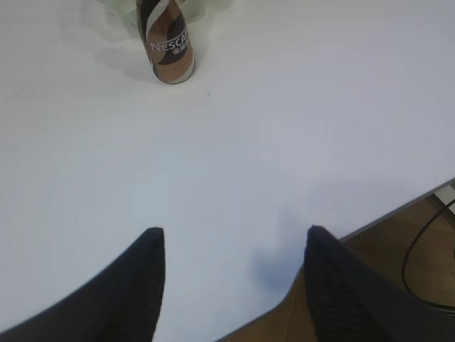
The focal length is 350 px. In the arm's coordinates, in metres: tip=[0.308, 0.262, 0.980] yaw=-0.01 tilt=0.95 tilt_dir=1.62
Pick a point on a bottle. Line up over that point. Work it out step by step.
Bottle: at (163, 31)
Where the gripper would land: (250, 335)
Error right in the picture ~ -0.087 m
Error up in the picture ~ 0.298 m
Picture right, in the arm's axes = (cos(yaw), sin(yaw)) = (cos(-0.01), sin(-0.01)) = (1.000, -0.010)
Picture up, in the arm's axes = (-sin(yaw), cos(yaw)) = (0.010, 1.000)
Move = error right * picture right + error up * picture up = -0.087 * (1.000, -0.010) + 0.298 * (0.010, 1.000) = (-0.084, 0.299) m
Target = tip + move = (0.308, 0.262) + (-0.084, 0.299) = (0.224, 0.561) m
Distance to move = sqrt((-0.084)**2 + 0.299**2) = 0.311 m
Lined up to begin with (within 0.02 m)? 0.311 >= 0.02, so no
